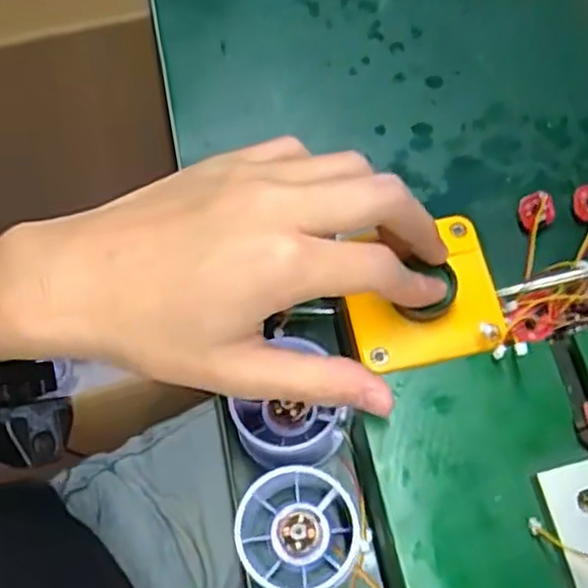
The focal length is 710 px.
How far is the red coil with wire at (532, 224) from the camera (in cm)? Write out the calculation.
Endpoints: (523, 197), (531, 277)
Actual size: about 4.4 cm
Size in pixels = sqrt((531 - 523)^2 + (277 - 197)^2) = 80 px
Depth = focal length * actual size / size in pixels = 710 * 4.4 / 80 = 39.1 cm
